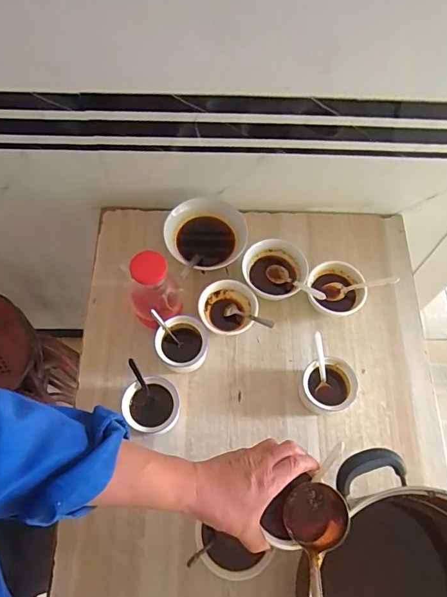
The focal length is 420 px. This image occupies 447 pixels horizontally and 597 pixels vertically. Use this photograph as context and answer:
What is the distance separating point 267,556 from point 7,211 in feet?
2.61

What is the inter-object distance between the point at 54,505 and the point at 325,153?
62.2cm

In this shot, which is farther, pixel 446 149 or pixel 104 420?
pixel 446 149

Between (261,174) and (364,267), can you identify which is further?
(364,267)

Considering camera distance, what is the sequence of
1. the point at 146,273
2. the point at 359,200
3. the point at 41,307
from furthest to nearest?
the point at 41,307 → the point at 359,200 → the point at 146,273

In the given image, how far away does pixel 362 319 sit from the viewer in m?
0.75

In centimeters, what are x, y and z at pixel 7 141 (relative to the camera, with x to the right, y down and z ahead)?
(-34.6, -25.0, 70.0)

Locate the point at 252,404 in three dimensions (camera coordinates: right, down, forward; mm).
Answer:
(48, 177, 687)

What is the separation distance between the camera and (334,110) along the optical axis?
61.9 cm

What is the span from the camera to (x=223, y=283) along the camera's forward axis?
0.72m

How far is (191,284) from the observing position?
749 mm

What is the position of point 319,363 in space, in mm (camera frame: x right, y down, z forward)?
(150, 102, 651)

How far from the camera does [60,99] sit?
2.065 ft

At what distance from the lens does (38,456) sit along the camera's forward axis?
0.36 metres

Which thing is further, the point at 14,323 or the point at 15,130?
the point at 14,323

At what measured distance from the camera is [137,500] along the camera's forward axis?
0.41 meters

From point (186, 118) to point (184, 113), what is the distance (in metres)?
0.01

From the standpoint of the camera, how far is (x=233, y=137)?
685 mm

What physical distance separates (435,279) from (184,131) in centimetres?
71.5

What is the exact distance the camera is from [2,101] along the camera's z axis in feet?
2.06

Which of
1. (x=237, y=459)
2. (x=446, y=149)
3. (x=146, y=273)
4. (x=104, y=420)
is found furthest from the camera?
(x=446, y=149)

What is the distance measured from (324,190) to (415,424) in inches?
17.15

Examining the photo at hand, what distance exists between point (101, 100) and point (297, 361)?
0.50 m
